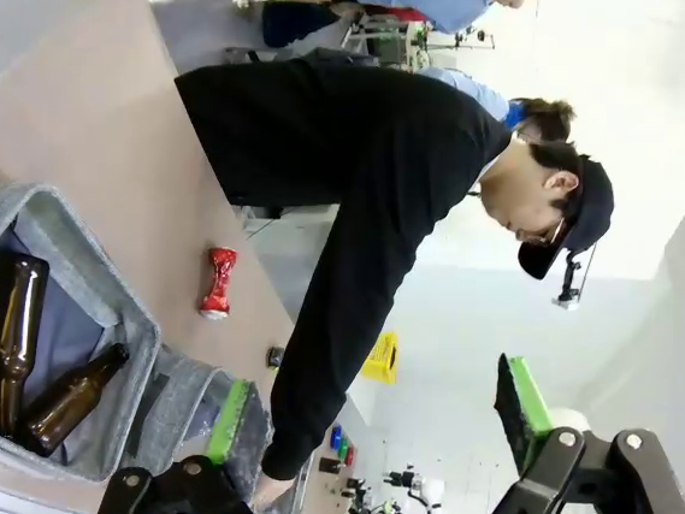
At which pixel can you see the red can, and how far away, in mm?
[218, 283], 740 mm

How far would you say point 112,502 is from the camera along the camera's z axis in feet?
0.267

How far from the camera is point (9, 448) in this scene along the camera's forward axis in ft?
0.916

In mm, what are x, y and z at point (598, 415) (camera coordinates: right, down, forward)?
(2105, 1306, 2998)

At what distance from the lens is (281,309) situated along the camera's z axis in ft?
3.639

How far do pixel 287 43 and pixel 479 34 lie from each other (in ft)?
4.148

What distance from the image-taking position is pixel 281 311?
110.9cm

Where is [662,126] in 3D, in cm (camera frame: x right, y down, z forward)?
(211.3, -87.9, 225.5)

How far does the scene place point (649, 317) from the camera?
2.567 metres

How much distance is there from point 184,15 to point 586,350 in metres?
3.397

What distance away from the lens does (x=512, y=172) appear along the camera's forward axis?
0.716 meters

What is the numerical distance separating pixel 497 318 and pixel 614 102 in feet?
5.506

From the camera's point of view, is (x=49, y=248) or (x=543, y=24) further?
(x=543, y=24)

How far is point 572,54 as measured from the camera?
2.227 metres

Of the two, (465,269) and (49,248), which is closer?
(49,248)

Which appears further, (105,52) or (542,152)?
(542,152)

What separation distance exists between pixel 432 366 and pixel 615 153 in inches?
86.85

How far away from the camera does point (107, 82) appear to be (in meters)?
0.472
